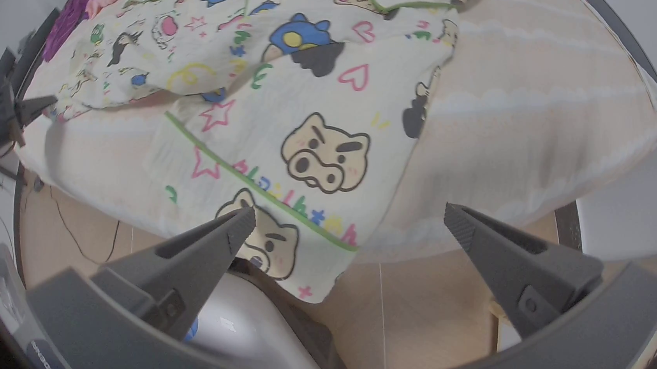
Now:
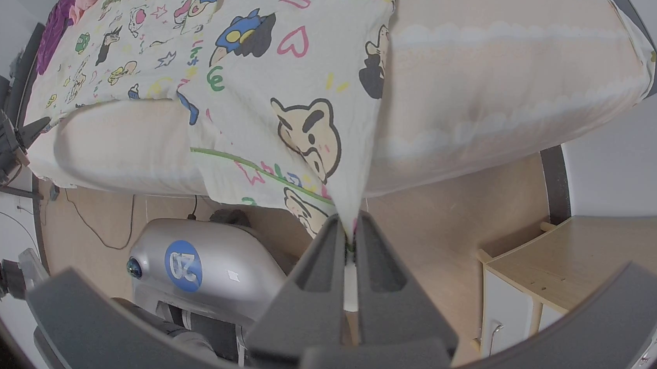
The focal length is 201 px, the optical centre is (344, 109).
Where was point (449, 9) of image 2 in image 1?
[517, 71]
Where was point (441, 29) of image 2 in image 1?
[515, 93]
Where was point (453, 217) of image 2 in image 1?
[467, 270]
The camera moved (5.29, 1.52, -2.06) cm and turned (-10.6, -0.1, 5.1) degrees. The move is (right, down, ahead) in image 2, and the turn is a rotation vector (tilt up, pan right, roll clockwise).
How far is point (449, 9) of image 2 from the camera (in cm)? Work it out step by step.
Match in image 1: (517, 71)
Lens distortion: too large to triangulate
Depth ≈ 14.4 cm
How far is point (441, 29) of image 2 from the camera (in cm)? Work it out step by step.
Match in image 1: (515, 93)
Lens distortion: too large to triangulate
Depth ≈ 13.8 cm
